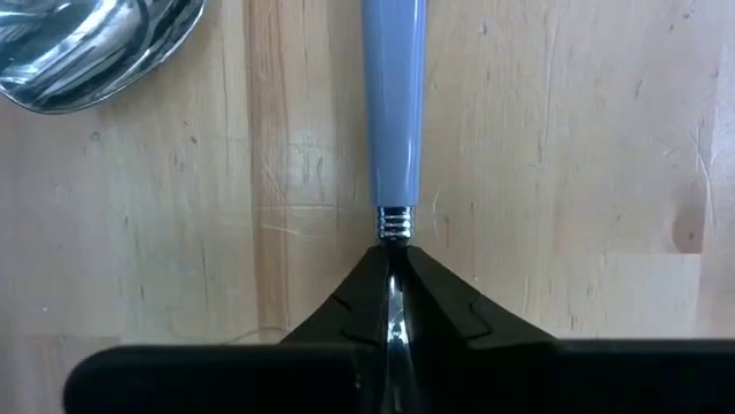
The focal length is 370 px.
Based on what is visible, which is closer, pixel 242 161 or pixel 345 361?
pixel 345 361

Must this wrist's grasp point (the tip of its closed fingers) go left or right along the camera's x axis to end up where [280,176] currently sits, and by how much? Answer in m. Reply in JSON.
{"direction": "left", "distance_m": 0.035}

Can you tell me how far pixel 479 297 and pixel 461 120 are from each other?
0.05 metres

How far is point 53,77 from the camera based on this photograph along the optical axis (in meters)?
0.09

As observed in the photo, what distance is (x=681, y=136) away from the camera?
0.10 m

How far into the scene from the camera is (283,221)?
0.11 meters

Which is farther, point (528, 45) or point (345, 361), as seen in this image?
point (528, 45)

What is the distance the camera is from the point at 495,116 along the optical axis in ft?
0.34

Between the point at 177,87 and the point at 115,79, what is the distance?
0.73 inches

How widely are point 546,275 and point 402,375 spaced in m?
0.05

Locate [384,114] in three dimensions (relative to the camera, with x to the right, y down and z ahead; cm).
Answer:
(0.5, -2.3, 9.6)

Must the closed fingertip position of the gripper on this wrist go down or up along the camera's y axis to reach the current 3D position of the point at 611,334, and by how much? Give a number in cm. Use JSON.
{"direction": "down", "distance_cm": 2.1}

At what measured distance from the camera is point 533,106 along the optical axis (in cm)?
10.4

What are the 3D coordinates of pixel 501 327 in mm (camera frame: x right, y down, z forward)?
(22, 20, 62)

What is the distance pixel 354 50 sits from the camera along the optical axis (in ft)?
0.34

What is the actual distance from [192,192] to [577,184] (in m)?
0.11

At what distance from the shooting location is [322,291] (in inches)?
4.47

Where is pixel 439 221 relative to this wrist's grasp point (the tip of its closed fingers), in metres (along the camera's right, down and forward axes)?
(0.011, -0.014, 0.000)

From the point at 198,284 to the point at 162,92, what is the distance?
5.7 centimetres

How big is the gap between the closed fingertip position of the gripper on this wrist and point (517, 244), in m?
0.04

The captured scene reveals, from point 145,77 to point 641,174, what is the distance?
0.472 feet

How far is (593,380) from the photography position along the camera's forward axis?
0.119 ft

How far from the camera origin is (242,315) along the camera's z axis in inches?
4.54

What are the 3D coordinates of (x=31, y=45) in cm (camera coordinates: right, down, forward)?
(-7.4, -3.5, 8.2)
